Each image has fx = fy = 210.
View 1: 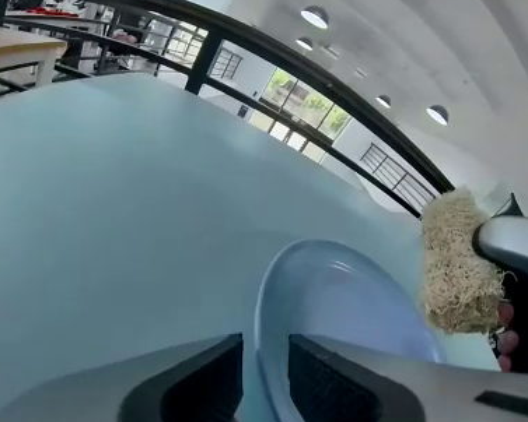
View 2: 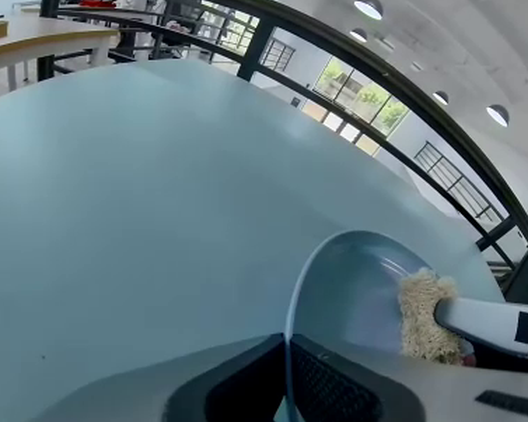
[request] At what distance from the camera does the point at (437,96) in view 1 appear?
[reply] 388.0cm
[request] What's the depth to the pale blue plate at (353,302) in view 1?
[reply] 20.1cm
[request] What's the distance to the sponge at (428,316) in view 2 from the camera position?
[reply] 13.2cm
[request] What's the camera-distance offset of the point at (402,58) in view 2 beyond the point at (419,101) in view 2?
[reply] 359.5cm
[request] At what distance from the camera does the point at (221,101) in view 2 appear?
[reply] 36.4cm
